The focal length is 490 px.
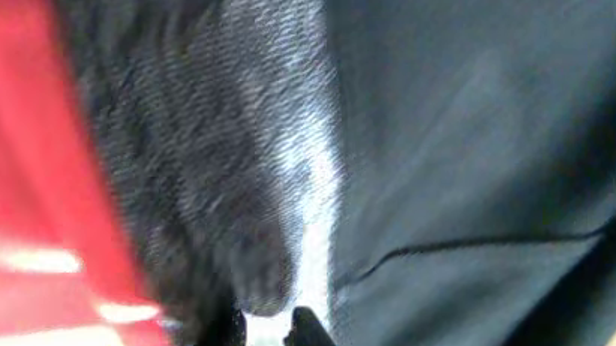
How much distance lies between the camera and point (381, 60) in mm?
98

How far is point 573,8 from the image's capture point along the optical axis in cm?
11.2

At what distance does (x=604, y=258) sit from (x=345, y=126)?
13.8 centimetres

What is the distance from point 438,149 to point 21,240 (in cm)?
9.2

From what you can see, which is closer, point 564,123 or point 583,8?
point 583,8

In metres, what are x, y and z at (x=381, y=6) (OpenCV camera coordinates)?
(0.013, -0.030, 0.090)

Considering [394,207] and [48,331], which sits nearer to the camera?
[48,331]

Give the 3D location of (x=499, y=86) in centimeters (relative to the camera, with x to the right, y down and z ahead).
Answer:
(4.4, -2.0, 11.8)

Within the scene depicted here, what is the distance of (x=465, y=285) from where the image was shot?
160mm

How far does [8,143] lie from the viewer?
6.9 centimetres

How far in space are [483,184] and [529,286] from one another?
57 mm

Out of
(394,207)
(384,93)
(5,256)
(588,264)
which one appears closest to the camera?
(5,256)

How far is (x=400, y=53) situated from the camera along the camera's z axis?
3.90 inches

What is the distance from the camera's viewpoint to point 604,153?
0.507 feet

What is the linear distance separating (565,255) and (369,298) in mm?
77

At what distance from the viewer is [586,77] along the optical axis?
0.428ft

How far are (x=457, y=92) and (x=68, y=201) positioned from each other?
0.278 ft

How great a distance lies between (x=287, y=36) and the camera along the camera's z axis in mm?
84

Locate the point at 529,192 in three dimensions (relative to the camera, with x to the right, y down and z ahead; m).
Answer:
(0.065, 0.006, 0.151)

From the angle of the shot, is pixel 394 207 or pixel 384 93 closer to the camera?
pixel 384 93

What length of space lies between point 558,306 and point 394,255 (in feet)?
0.318

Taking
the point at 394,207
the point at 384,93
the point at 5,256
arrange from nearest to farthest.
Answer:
the point at 5,256, the point at 384,93, the point at 394,207

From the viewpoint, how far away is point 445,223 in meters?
0.141
